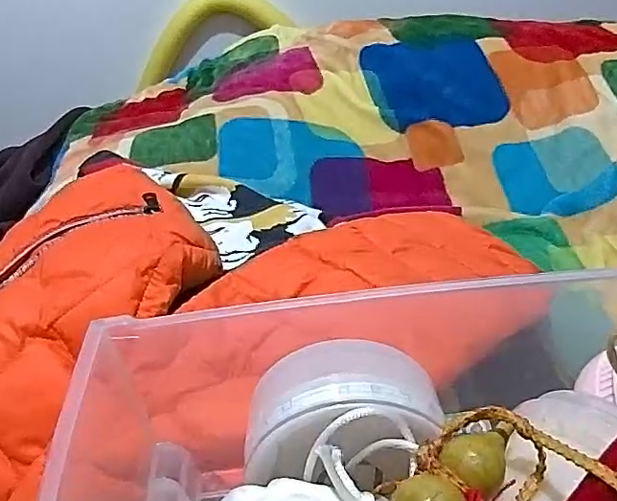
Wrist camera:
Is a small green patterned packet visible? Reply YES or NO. NO
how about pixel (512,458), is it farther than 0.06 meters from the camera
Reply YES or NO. YES
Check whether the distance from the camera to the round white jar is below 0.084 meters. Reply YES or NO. NO
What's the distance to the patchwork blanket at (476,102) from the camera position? about 0.648 meters
